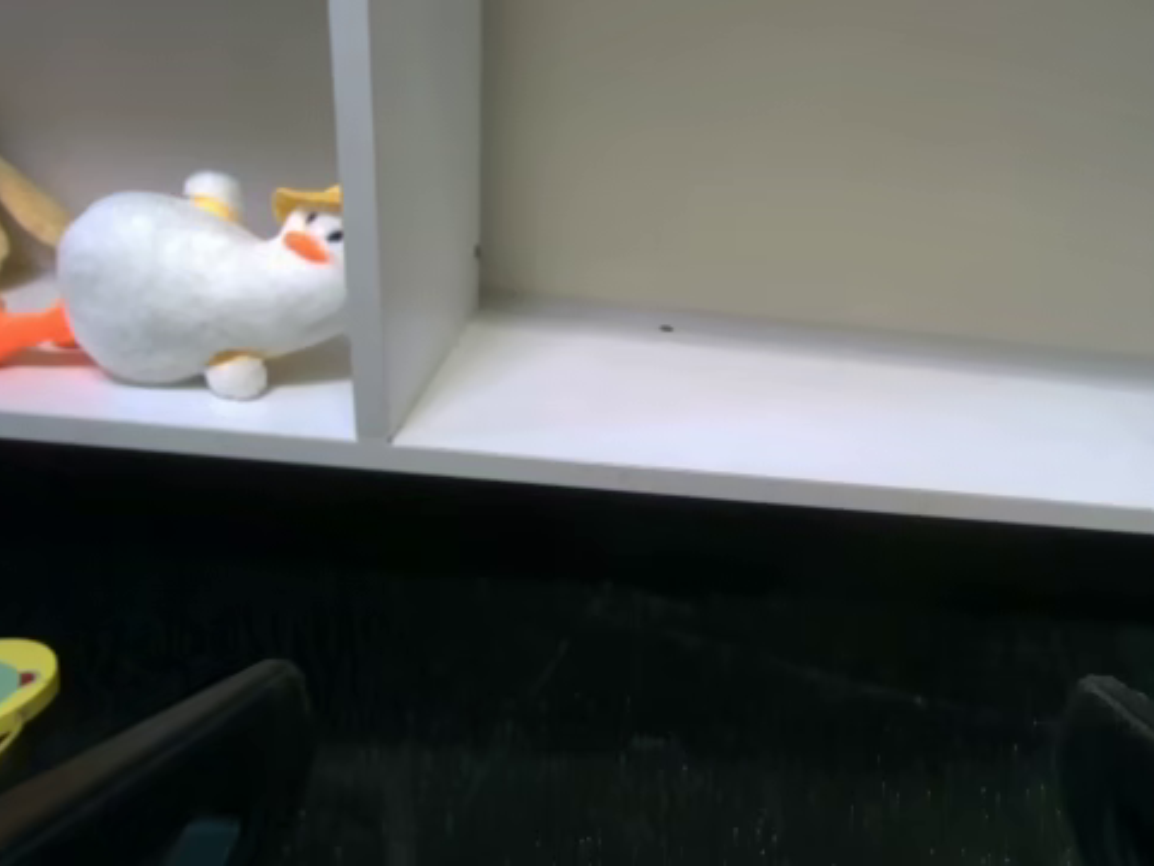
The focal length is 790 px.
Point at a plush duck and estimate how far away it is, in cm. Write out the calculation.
Pixel: (200, 299)
Edge pixels: (126, 378), (143, 194)
Size in the image = √((143 − 126)² + (378 − 194)²) = 185 px
Real size ≈ 7.1 cm
Distance = focal length × real size ÷ size in the image = 790 × 7.1 ÷ 185 = 30.3 cm
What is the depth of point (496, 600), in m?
0.374
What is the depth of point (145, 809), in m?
0.067
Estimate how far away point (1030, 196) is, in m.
0.447
